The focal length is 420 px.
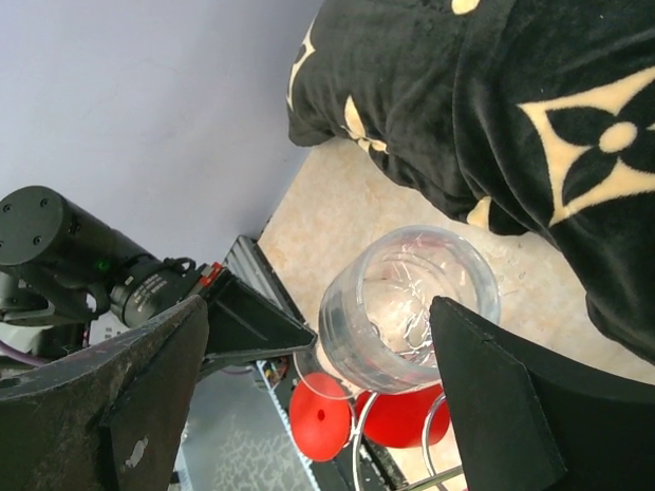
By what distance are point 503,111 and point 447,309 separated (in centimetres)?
28.6

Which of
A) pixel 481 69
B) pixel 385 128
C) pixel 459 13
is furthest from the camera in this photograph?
pixel 385 128

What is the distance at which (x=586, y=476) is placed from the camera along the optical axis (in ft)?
0.210

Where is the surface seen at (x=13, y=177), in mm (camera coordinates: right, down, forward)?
(-531, -114, 697)

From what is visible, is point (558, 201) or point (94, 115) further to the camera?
point (94, 115)

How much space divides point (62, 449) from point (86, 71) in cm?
74.1

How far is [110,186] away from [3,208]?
0.536m

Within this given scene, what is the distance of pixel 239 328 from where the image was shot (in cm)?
31.0

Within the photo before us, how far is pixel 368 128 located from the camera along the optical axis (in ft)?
1.819

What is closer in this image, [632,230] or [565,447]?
[565,447]

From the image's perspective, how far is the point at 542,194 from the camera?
0.344m

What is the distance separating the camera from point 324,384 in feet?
1.239

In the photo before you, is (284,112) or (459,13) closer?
(459,13)

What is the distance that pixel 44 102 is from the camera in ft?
2.139

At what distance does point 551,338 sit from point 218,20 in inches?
26.99

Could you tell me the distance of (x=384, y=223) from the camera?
682 millimetres

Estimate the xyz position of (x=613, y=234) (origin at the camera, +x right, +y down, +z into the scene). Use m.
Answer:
(0.212, -0.008, 0.302)

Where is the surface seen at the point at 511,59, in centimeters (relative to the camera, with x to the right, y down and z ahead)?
(15.6, -15.7, 34.5)

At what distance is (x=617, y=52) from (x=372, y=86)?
0.260 meters

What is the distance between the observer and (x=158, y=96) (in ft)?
2.360

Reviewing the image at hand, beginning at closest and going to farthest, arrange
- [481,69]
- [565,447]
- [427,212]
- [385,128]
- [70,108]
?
[565,447]
[481,69]
[385,128]
[427,212]
[70,108]

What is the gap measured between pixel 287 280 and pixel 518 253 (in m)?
0.454

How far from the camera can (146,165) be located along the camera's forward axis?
2.576 ft
